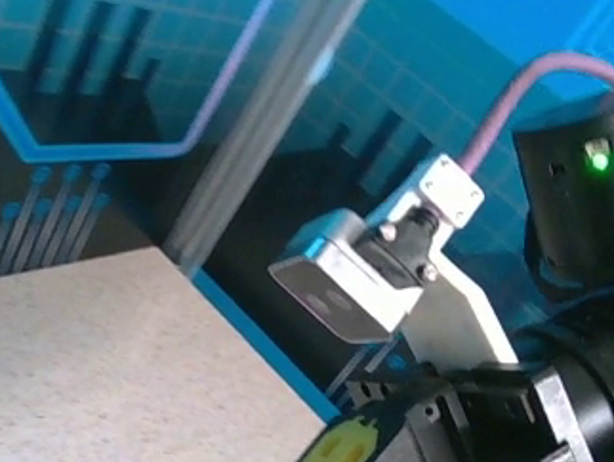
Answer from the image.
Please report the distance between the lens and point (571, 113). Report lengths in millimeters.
268 millimeters
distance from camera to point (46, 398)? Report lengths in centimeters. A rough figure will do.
63 centimeters
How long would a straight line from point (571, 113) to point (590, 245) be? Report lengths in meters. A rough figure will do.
0.05 meters
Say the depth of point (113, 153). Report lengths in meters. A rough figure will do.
0.72 meters
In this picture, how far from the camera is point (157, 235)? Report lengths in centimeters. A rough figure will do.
90 centimeters
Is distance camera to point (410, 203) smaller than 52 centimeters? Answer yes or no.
Yes
